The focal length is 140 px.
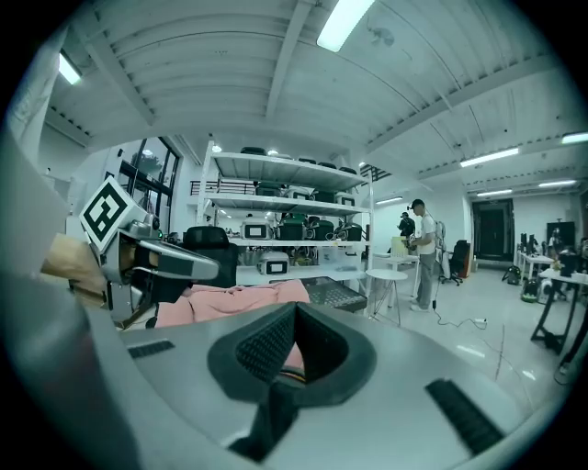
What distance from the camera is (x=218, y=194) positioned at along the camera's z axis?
118.3 centimetres

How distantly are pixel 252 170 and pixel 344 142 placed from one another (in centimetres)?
182.0

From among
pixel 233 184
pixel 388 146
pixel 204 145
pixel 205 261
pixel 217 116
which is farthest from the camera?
pixel 233 184

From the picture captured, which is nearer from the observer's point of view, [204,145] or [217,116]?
[217,116]

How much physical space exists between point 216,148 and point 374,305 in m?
7.660

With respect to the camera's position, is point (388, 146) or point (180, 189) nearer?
point (388, 146)

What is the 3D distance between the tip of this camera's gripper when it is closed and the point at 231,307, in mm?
555

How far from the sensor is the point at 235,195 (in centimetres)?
122.9

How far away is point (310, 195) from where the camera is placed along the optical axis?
1.789 m

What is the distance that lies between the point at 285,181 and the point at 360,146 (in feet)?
5.852

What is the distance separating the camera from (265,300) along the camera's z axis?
585mm

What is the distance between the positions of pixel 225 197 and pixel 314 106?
1.826 m

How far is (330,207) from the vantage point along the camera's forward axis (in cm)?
156.0

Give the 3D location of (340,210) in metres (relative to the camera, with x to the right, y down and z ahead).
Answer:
(0.571, -0.306, 1.731)

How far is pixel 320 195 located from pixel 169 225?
7.264 meters

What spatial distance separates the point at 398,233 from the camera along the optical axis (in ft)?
14.777

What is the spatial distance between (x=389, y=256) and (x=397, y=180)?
10.969ft

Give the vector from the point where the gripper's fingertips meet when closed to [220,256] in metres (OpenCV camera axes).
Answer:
(-0.621, 0.134, 0.960)

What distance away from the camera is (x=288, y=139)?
212.4cm

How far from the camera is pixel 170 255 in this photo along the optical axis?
12.8cm

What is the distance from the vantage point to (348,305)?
82.1 centimetres

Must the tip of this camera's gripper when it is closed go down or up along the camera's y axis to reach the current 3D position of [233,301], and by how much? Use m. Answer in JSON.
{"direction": "down", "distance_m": 0.239}

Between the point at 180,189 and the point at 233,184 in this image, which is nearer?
the point at 180,189

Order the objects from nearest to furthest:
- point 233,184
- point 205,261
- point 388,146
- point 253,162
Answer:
point 205,261
point 253,162
point 388,146
point 233,184

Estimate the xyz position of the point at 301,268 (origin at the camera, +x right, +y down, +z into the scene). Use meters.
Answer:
(0.076, 0.469, 1.856)

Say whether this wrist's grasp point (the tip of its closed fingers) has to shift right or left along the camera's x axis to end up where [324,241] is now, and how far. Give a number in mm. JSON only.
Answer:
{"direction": "right", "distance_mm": 323}

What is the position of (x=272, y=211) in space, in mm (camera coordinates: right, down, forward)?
(-344, -328, 1966)
